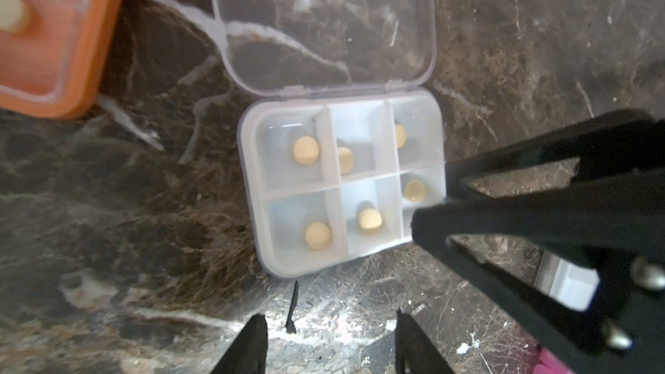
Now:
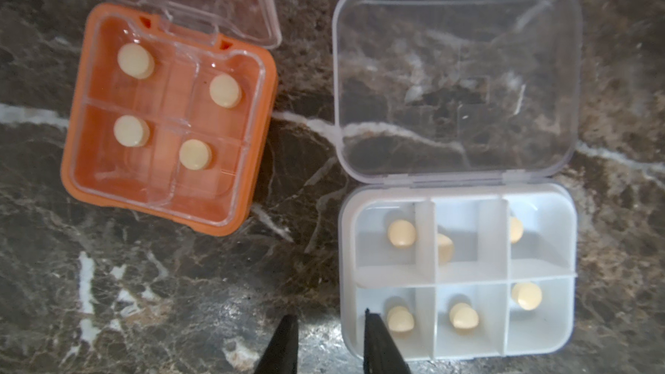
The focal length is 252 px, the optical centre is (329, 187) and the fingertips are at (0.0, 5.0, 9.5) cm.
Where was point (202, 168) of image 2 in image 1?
[11, 26]
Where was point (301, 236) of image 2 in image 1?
[173, 144]
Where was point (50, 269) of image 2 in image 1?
out of view
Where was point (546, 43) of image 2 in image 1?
out of view
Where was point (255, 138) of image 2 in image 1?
[95, 2]
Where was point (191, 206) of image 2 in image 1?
out of view
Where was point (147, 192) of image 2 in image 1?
out of view
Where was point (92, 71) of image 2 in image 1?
out of view
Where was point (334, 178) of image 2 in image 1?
[215, 80]
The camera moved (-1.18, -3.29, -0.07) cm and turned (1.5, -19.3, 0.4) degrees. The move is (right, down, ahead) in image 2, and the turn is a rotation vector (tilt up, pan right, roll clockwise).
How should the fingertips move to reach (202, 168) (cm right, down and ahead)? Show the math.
Same point in image 1: (11, 26)
Lens distortion: small
With the camera's turn undone = (11, 26) rotated by (-1.5, 19.3, -0.4) degrees = (171, 77)
Shift in y = 77 - 168 = -91 px
Pixels from centre = 77 - 187 = -110 px
Depth = (focal length * move down - pixels from centre * move ahead) / shift = (252 * (-3.29) - (-110) * (-0.07)) / (-91) = (-829.08 - 7.7) / (-91) = -836.78 / (-91) = 9.2 cm
Right of the camera = (x - centre x) * depth / focal length = (202 - 329) * 9.2 / 252 = -4.6 cm
Down from the camera = (y - centre y) * depth / focal length = (168 - 187) * 9.2 / 252 = -0.7 cm
Offset = (right, down, depth) - fingertips = (-4.6, -0.7, 9.2) - (0.0, 5.0, 9.5) = (-4.6, -5.7, -0.3) cm
Between the fingers? no
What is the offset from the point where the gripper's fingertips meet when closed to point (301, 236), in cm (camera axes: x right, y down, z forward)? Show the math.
Same point in image 1: (173, 144)
Lens distortion: small
With the camera's turn undone = (173, 144) rotated by (-1.5, 19.3, -0.4) degrees = (273, 157)
Shift in y = 157 - 236 = -79 px
Pixels from centre = 157 - 187 = -30 px
Depth = (focal length * move down - pixels from centre * move ahead) / shift = (252 * (-3.29) - (-30) * (-0.07)) / (-79) = (-829.08 - 2.1) / (-79) = -831.18 / (-79) = 10.5 cm
Right of the camera = (x - centre x) * depth / focal length = (301 - 329) * 10.5 / 252 = -1.2 cm
Down from the camera = (y - centre y) * depth / focal length = (236 - 187) * 10.5 / 252 = 2.0 cm
Offset = (right, down, depth) - fingertips = (-1.2, 2.0, 10.5) - (0.0, 5.0, 9.5) = (-1.2, -3.0, 1.0) cm
Between the fingers? no
